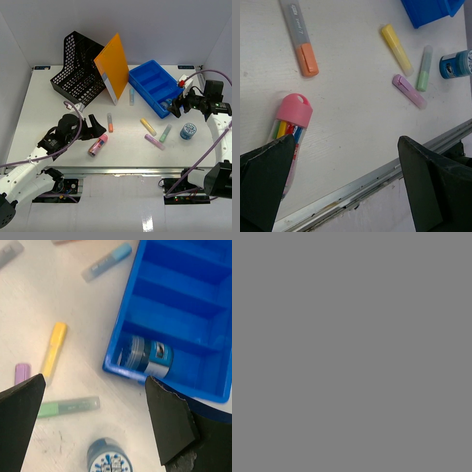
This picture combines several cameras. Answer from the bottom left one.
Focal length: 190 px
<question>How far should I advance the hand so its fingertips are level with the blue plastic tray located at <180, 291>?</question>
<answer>Still 22.6 centimetres.</answer>
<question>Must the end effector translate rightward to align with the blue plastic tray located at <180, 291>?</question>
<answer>Yep.</answer>
